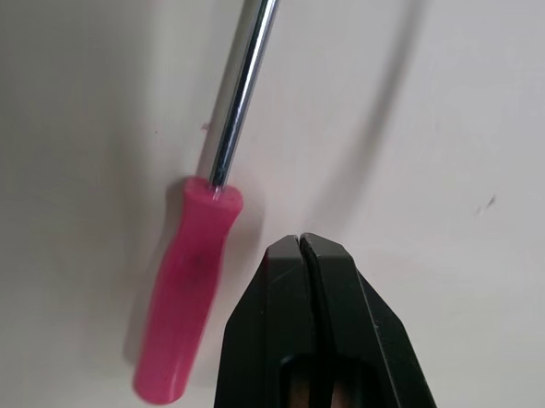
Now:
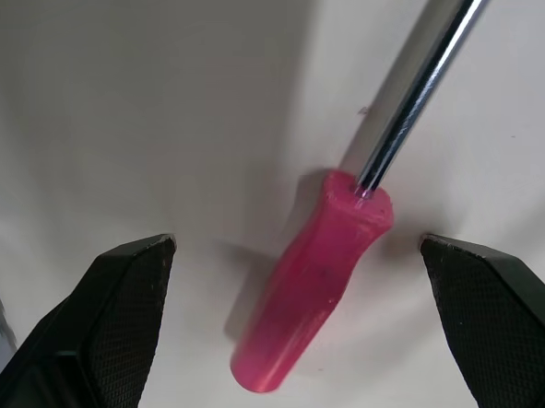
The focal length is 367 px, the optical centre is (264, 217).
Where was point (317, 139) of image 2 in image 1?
[173, 153]
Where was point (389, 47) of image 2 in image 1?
[211, 75]
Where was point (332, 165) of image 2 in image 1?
[190, 173]
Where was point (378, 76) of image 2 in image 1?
[208, 97]
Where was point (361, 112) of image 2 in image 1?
[203, 128]
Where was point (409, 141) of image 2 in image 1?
[244, 144]
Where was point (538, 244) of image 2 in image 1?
[357, 211]
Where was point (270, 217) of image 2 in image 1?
[147, 229]
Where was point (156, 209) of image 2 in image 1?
[34, 242]
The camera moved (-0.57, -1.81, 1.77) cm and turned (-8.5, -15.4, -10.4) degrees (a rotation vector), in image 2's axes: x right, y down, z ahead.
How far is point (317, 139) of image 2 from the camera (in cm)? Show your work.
Match in image 1: (173, 153)
Lens distortion: small
Without the rotation = (173, 153) rotated by (8.5, 15.4, 10.4) degrees = (290, 91)
Shift in y = 91 − 139 = -48 px
Pixels from centre = 91 − 217 = -126 px
Depth = (focal length × move down − pixels from centre × move ahead) ÷ shift = (367 × (-1.81) − (-126) × 1.77) ÷ (-48) = (-664.27 − (-223.02)) ÷ (-48) = -441.25 ÷ (-48) = 9.2 cm
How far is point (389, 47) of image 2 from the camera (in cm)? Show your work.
Match in image 1: (211, 75)
Lens distortion: small
Without the rotation = (211, 75) rotated by (8.5, 15.4, 10.4) degrees = (344, 8)
Shift in x = 344 − 389 = -45 px
Pixels from centre = 344 − 264 = 80 px
Depth = (focal length × move right − pixels from centre × move ahead) ÷ shift = (367 × (-0.57) − 80 × 1.77) ÷ (-45) = (-209.19 − 141.6) ÷ (-45) = -350.79 ÷ (-45) = 7.8 cm
